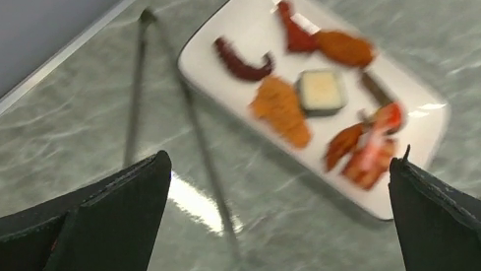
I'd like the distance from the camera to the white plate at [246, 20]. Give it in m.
0.39 metres
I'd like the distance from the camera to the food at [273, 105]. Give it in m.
0.34 metres
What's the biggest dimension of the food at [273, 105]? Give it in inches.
2 inches
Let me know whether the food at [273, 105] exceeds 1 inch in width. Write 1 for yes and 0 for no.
1
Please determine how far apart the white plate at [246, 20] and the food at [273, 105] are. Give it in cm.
10 centimetres
